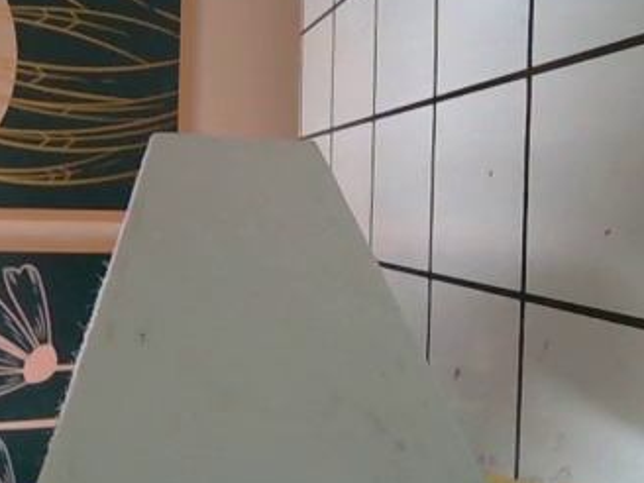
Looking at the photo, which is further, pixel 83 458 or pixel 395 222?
pixel 395 222

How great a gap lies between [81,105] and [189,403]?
72.7cm

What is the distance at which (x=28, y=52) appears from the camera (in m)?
0.738

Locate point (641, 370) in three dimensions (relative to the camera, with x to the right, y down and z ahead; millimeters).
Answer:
(111, 45, 285)

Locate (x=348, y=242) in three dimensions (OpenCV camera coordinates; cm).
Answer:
(0.4, 0.0, 12.5)

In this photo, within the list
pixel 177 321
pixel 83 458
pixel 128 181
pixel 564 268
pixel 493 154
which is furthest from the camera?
pixel 128 181

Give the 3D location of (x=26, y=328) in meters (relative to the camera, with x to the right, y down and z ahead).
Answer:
(-0.296, 0.088, 0.753)

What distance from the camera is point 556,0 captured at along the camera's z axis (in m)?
0.334

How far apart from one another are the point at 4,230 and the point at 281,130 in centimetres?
29.6

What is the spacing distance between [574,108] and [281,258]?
0.786 ft

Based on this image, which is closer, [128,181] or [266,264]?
[266,264]

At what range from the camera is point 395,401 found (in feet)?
0.279

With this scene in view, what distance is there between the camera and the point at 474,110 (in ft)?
1.325

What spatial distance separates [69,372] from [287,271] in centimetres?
71.2

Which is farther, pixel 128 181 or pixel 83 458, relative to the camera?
pixel 128 181

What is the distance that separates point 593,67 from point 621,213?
2.33 inches

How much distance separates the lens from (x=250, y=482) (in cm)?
7.0

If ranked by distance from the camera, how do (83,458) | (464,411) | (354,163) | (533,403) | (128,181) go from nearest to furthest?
1. (83,458)
2. (533,403)
3. (464,411)
4. (354,163)
5. (128,181)

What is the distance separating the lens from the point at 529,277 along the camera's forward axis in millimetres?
355

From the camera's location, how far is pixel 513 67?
0.368m

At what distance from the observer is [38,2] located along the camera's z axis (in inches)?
29.03

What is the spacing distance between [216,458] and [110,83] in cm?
73.9

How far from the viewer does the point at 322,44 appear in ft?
2.189
